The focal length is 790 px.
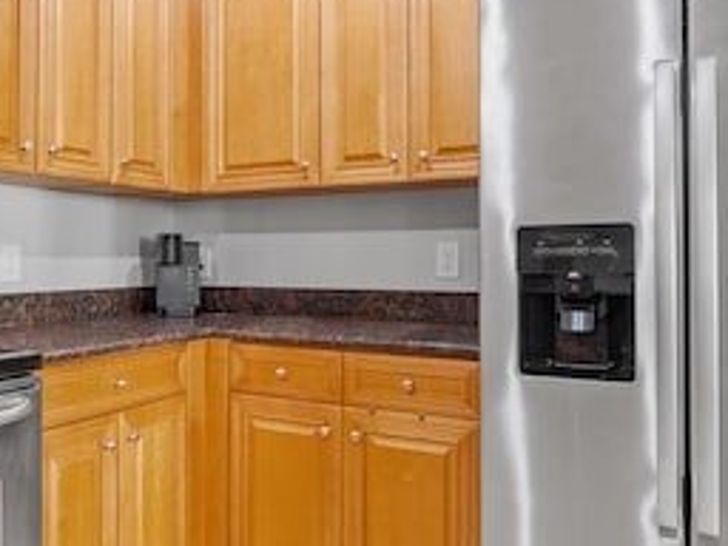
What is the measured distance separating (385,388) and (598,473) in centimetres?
64

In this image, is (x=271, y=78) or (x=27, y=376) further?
(x=271, y=78)

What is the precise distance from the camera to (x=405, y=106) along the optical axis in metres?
2.53

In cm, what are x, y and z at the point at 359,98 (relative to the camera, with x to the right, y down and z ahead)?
(-3, -57, 259)

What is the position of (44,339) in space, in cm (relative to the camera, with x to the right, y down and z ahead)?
(-89, 18, 209)

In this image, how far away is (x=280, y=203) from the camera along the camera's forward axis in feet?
10.1

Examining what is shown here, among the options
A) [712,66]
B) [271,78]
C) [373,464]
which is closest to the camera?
[712,66]

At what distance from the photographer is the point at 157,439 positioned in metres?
2.28

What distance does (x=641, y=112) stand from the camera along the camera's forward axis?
174 cm

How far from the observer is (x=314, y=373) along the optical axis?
92.1 inches

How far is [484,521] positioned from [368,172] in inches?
45.5

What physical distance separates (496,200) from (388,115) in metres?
0.78

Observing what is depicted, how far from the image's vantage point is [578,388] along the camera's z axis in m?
1.81

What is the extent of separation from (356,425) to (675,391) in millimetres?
881

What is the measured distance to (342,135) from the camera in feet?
8.59

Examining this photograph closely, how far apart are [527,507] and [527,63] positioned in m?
1.00

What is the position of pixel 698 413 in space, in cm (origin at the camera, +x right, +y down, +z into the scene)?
(65, 28, 171)

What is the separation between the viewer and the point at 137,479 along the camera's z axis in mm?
2200

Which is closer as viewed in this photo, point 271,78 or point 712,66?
point 712,66

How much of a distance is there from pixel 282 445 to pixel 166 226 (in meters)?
1.20

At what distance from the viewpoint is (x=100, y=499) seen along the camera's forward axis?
2.06 meters

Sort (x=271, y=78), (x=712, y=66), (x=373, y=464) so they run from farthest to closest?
(x=271, y=78) → (x=373, y=464) → (x=712, y=66)
